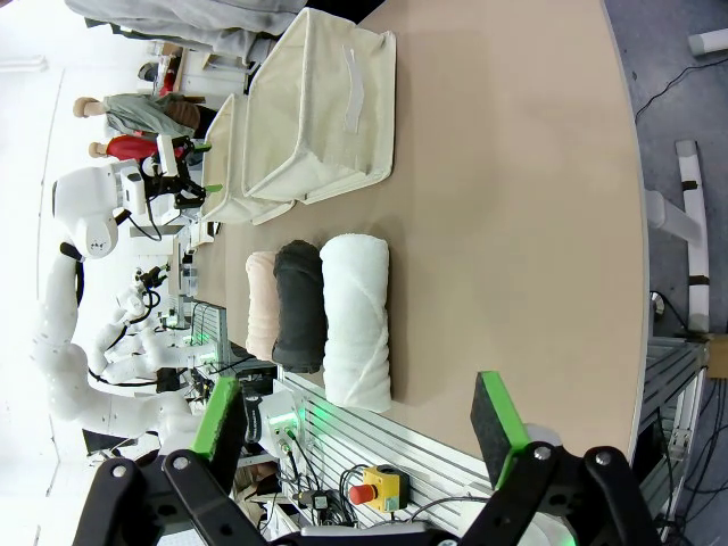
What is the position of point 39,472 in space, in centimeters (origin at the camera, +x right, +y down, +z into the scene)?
(-359.3, 211.0, 312.8)

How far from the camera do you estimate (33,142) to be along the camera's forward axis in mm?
3535

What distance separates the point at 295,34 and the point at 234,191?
11.94 inches

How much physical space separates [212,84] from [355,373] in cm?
488.2

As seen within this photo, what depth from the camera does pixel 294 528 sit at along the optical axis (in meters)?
1.100

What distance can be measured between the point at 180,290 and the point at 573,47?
382.7 cm

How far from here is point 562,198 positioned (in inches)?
12.31

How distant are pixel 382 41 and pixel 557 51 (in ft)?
0.933

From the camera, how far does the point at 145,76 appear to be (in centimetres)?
427.5

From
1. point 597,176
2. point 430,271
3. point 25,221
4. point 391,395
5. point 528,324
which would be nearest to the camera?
point 597,176

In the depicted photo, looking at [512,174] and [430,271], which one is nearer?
[512,174]

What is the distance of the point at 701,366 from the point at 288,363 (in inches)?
34.07

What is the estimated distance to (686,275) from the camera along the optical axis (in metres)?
0.858

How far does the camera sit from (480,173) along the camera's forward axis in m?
0.391

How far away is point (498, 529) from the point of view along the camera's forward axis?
82 millimetres

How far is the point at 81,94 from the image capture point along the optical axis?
12.798ft

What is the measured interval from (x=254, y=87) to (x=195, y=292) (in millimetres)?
2615

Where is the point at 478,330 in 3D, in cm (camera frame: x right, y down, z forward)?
(11.1, 4.9, 39.4)

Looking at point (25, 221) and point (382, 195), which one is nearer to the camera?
point (382, 195)

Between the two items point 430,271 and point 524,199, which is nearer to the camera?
point 524,199

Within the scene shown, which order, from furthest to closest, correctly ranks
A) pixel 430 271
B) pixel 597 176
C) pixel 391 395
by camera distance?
pixel 391 395, pixel 430 271, pixel 597 176

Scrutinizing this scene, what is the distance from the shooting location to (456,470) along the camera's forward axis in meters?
0.609

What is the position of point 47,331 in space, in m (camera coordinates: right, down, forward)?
(-0.650, 0.104, 0.658)
